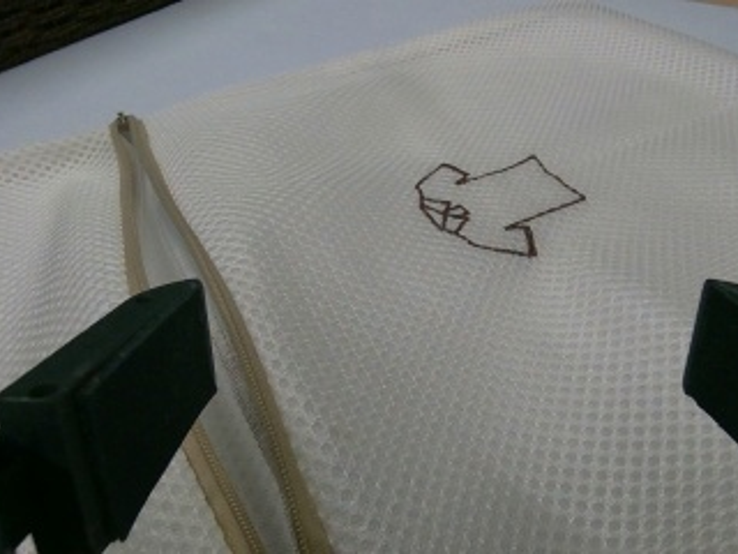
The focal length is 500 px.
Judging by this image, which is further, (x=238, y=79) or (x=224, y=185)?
(x=238, y=79)

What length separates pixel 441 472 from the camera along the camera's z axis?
13.4 centimetres

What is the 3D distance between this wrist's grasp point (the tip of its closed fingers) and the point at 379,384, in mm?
48

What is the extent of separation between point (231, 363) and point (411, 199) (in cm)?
9.6

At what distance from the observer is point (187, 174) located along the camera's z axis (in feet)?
0.709

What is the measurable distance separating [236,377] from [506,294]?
0.092 m

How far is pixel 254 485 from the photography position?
5.24 inches

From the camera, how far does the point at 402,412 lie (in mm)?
145

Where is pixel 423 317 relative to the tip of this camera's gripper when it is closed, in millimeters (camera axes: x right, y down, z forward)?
(2, 7, 55)

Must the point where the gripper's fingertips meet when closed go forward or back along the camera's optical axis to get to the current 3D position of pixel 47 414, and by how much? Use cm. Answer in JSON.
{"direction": "back", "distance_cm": 5.2}

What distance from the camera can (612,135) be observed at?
0.735 ft

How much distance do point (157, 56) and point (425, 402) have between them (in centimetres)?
29.4

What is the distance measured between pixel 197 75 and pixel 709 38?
319 mm

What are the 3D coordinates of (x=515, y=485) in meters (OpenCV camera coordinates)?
(0.039, 0.056, 0.131)

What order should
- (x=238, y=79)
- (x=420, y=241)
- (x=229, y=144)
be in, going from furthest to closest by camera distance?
(x=238, y=79) → (x=229, y=144) → (x=420, y=241)

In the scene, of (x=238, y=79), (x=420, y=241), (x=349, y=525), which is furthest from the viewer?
(x=238, y=79)

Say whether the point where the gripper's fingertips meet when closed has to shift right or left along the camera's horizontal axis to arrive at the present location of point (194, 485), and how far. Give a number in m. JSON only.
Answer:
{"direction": "left", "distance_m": 0.057}

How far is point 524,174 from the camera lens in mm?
210

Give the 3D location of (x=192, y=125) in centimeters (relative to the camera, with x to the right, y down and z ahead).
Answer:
(-8.4, -7.3, 24.7)

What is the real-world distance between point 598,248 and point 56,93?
307 millimetres

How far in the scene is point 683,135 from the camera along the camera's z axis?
0.724 feet

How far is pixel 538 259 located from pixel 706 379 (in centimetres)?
10.0

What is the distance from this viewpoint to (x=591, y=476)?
131 mm

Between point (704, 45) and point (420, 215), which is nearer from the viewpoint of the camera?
point (420, 215)

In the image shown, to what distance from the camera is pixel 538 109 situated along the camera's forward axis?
9.57 inches

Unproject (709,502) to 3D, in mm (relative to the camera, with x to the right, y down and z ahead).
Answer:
(78, 52, 109)

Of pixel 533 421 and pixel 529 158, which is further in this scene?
pixel 529 158
